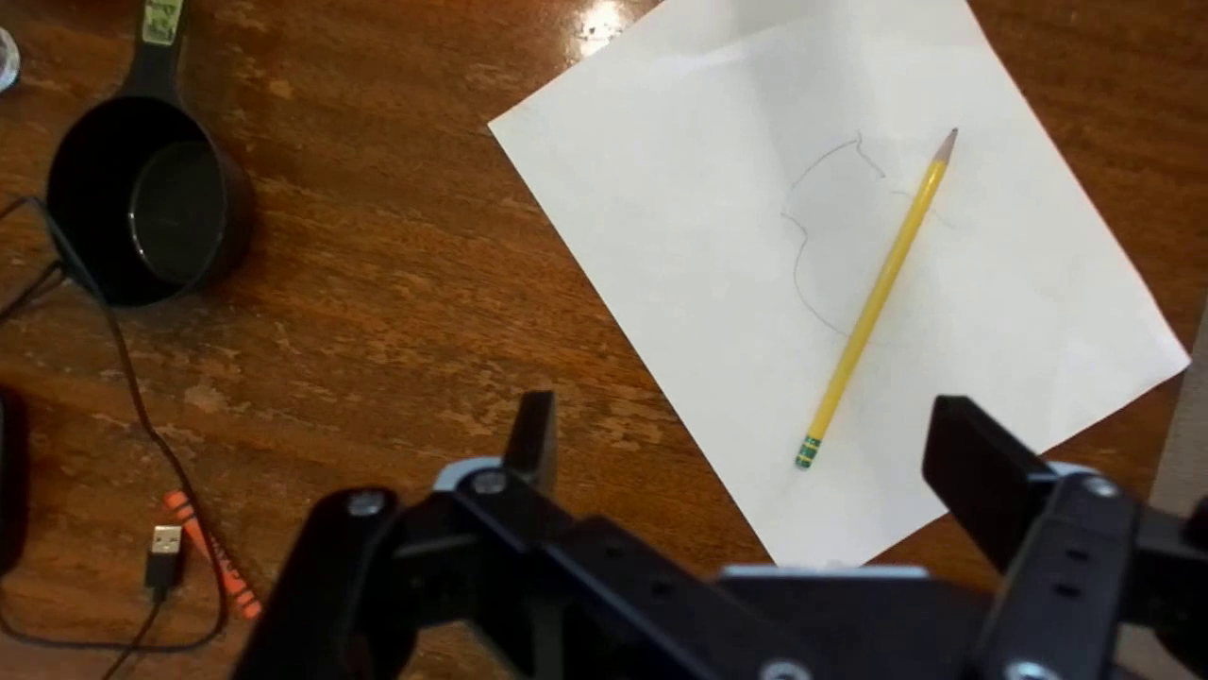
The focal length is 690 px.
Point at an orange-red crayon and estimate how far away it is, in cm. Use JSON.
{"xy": [236, 586], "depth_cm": 34.9}
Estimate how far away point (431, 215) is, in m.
0.340
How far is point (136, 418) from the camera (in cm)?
35.0
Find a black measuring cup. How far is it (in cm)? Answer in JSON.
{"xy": [184, 212], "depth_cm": 34.2}
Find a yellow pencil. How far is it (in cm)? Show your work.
Pixel: (878, 292)
Opposite edges: (799, 468), (955, 128)
Apparent span = √((955 − 799)² + (468 − 128)²) = 374 px
Real span ≈ 17.7 cm
Depth = focal length × real span ÷ apparent span = 690 × 17.7 ÷ 374 = 32.7 cm
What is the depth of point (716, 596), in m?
0.080
